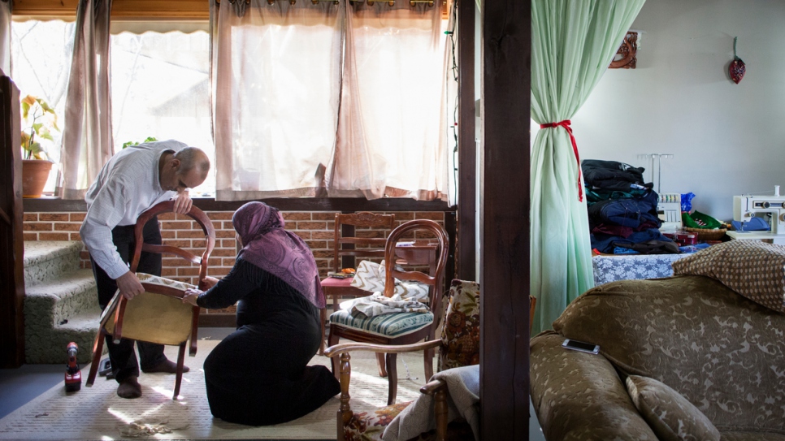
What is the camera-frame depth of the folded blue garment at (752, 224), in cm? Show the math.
Opposite edges: (731, 224), (768, 223)
True size across the view ~ 27.1 cm
Size in the image = sqrt((768 - 731)**2 + (224 - 223)**2) = 37 px
Focal length ~ 550 px
Distance from the camera = focal length * true size / size in the image = 550 * 27.1 / 37 = 402.8 cm
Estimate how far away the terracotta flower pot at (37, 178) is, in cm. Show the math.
Opposite edges: (37, 159), (37, 197)
True size across the view ~ 29.7 cm
Size in the image = 197 - 159 = 38 px
Distance from the camera = focal length * true size / size in the image = 550 * 29.7 / 38 = 429.9 cm
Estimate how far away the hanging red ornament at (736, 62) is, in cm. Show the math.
Opposite edges: (737, 36), (729, 78)
True size across the view ~ 33.9 cm
Size in the image = sqrt((737 - 729)**2 + (78 - 36)**2) = 43 px
Distance from the camera = focal length * true size / size in the image = 550 * 33.9 / 43 = 433.6 cm
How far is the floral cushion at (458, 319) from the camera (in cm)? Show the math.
Opposite edges: (461, 279), (458, 367)
True size across the view ~ 34.2 cm
Size in the image = sqrt((461 - 458)**2 + (367 - 279)**2) = 88 px
Distance from the camera = focal length * true size / size in the image = 550 * 34.2 / 88 = 213.8 cm
